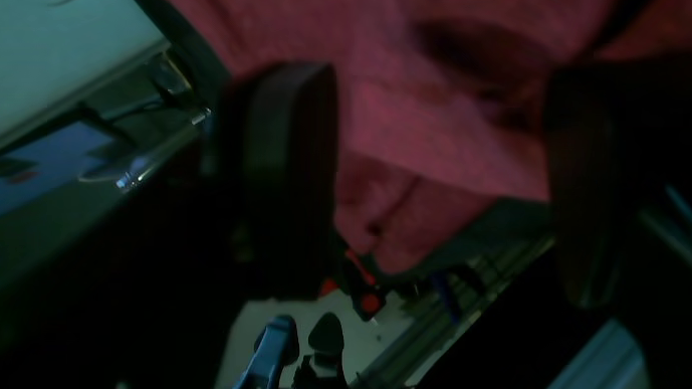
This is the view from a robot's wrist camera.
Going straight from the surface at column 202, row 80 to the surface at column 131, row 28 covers eleven centimetres.
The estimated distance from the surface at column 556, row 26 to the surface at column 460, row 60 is three centimetres.
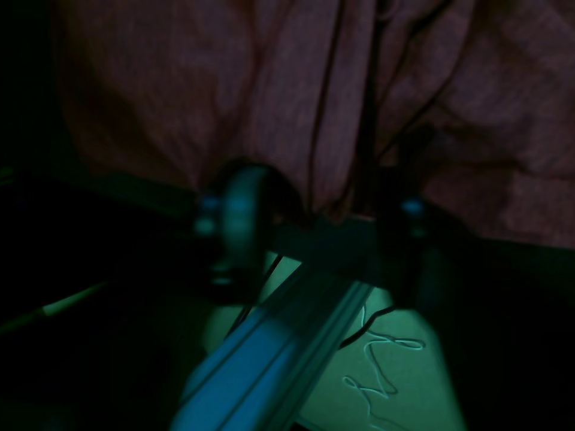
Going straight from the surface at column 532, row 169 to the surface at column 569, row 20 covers five centimetres.
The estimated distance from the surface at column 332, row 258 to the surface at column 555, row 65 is thirteen centimetres.
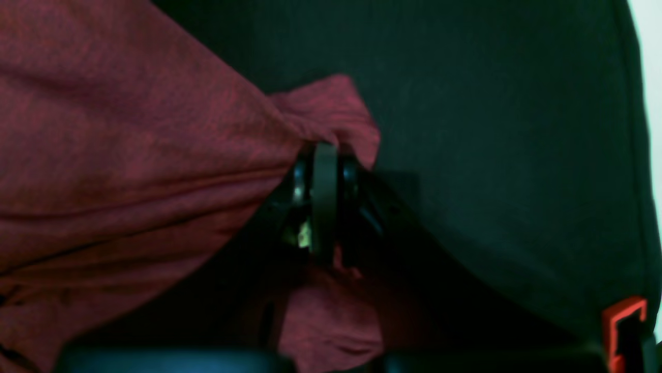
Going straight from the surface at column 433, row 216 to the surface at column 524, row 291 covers seven centimetres.
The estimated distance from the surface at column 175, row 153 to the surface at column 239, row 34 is six centimetres.
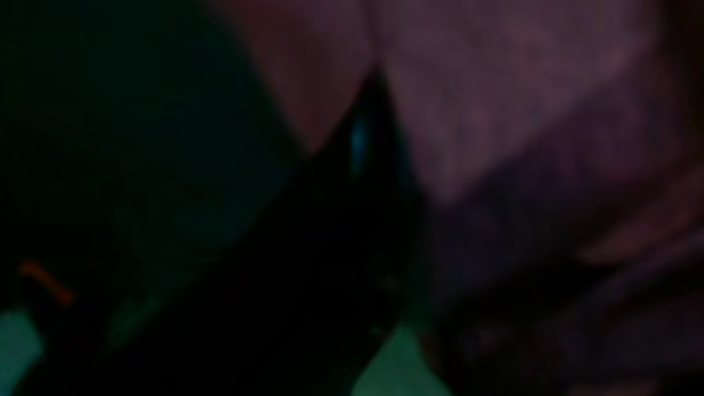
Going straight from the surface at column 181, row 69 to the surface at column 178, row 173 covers eight centimetres.
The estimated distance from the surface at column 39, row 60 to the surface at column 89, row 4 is seven centimetres.
